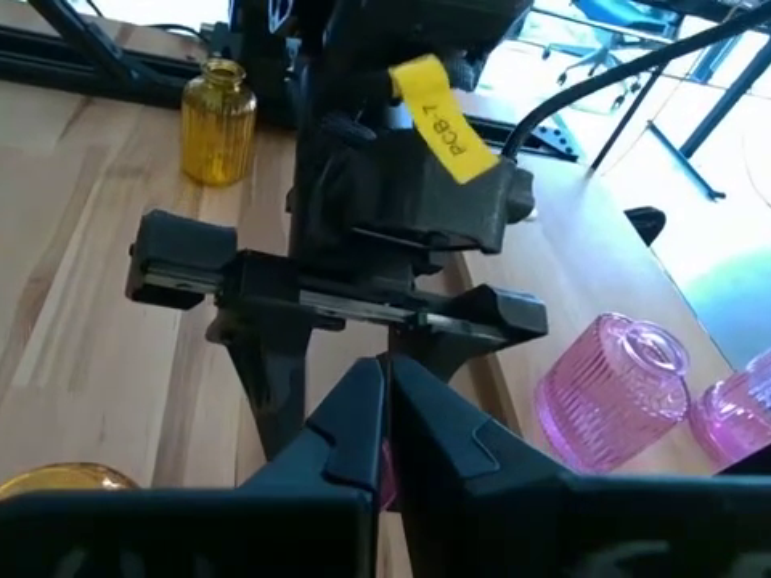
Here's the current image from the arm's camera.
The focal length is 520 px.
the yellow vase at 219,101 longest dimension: 103 millimetres.
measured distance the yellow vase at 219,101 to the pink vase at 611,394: 345 millimetres.
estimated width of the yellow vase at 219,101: 59 millimetres.
